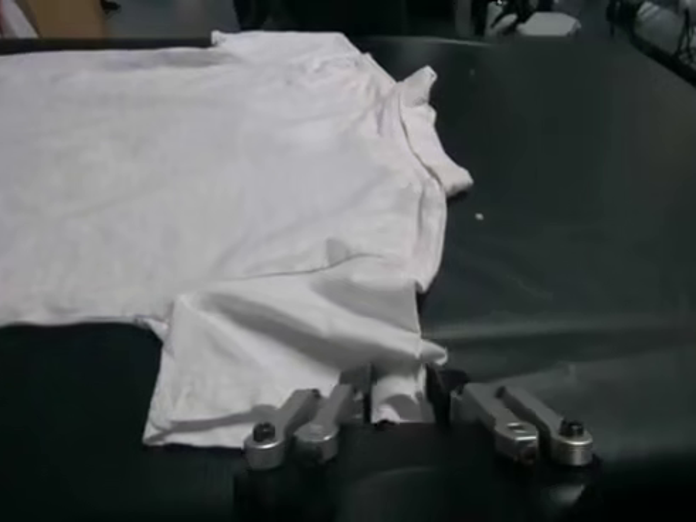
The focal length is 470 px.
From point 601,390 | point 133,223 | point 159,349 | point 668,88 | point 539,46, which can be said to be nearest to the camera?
point 601,390

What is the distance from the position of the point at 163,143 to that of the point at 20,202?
0.350ft

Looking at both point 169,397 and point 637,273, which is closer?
point 169,397

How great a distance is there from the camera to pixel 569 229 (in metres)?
0.296

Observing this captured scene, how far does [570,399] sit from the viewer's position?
0.216 m

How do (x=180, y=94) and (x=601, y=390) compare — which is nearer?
(x=601, y=390)

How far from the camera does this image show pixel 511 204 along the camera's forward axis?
31.6 centimetres

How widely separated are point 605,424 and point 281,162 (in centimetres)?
27.7

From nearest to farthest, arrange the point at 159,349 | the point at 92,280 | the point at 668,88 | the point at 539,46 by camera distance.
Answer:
the point at 159,349 → the point at 92,280 → the point at 668,88 → the point at 539,46

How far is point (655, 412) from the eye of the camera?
0.683 ft

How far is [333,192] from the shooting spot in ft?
1.098

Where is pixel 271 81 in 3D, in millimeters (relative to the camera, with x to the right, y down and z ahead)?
(-73, -172, 456)

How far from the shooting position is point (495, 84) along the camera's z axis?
0.439 metres

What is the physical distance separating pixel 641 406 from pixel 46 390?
0.291 m

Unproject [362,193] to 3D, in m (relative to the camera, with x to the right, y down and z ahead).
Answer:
(0.010, -0.047, 0.331)

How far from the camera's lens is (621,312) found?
24.8 centimetres

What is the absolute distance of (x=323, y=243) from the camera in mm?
295

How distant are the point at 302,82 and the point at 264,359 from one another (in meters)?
0.307

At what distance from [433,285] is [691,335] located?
141 mm

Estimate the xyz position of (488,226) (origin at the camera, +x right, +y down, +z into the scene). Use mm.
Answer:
(93, -23, 303)

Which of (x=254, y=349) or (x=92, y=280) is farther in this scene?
(x=92, y=280)

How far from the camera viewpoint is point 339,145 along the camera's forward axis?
1.233 feet

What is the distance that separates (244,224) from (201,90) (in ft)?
0.670
